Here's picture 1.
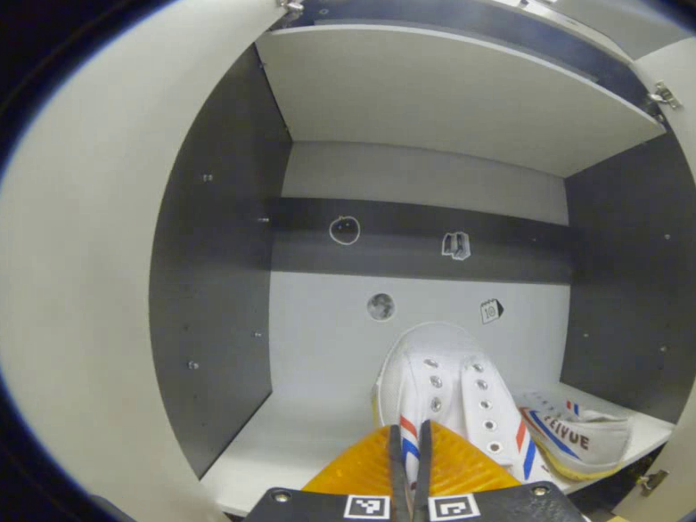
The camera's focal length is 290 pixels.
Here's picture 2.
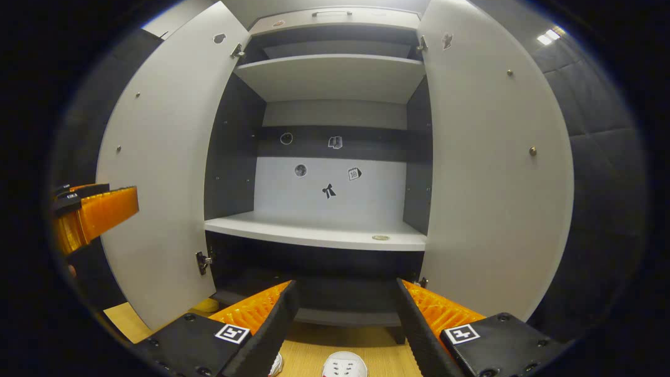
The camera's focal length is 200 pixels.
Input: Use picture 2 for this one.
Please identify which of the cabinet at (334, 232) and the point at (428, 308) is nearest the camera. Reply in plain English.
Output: Between the cabinet at (334, 232) and the point at (428, 308), the one more in the foreground is the point at (428, 308).
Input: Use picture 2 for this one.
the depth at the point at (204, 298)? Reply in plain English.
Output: By my estimate, the point at (204, 298) is 12.0in from the camera.
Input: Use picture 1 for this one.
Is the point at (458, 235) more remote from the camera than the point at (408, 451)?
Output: yes
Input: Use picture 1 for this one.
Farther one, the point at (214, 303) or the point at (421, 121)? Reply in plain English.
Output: Of the point at (214, 303) and the point at (421, 121), the more remote from the camera is the point at (421, 121).
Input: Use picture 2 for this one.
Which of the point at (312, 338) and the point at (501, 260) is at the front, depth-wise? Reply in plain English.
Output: Measured from the camera, the closer of the point at (312, 338) and the point at (501, 260) is the point at (501, 260).
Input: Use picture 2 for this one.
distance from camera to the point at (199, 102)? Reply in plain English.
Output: The estimated depth of the point at (199, 102) from the camera is 12.1in.
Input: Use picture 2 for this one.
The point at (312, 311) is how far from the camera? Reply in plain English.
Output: The distance from the camera to the point at (312, 311) comes out to 13.4in.
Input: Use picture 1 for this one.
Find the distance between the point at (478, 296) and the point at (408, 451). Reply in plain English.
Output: The distance separating the point at (478, 296) and the point at (408, 451) is roughly 14.6in.
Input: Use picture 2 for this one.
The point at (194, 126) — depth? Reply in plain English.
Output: The point at (194, 126) lies at roughly 12.3in from the camera.
